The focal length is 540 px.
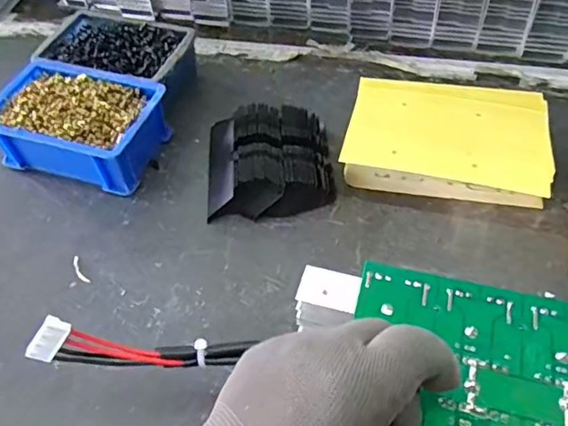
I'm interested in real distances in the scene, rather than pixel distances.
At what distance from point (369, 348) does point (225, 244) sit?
24.3 centimetres

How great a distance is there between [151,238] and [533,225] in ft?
1.071

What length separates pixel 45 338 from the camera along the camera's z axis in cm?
30.7

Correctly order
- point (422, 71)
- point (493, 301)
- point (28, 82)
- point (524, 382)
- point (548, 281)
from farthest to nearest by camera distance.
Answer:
point (422, 71) → point (28, 82) → point (548, 281) → point (493, 301) → point (524, 382)

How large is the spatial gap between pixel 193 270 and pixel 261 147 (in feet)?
0.415

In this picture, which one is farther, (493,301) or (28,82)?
(28,82)

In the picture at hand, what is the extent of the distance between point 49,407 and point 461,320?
28.3 centimetres

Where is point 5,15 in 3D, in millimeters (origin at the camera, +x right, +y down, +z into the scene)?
(-380, -269, 737)

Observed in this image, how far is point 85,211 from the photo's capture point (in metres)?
0.484

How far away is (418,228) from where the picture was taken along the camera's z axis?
45.9 cm

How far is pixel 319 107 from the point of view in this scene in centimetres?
57.8

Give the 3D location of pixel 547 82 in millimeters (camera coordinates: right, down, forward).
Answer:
(285, -141, 579)

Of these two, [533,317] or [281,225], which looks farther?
[281,225]

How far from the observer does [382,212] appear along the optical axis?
0.470m

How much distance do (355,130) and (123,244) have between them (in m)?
0.222

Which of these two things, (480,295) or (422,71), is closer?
(480,295)

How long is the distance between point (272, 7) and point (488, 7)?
9.79 inches

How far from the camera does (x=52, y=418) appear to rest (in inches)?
14.72

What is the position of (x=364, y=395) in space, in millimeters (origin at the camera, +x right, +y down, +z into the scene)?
(32, 73, 215)

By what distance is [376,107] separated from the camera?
483 mm

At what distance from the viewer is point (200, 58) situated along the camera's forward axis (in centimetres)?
62.7

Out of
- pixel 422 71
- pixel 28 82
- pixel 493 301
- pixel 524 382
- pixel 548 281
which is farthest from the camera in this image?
pixel 422 71

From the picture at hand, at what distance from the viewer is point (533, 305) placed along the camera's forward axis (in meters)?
0.307
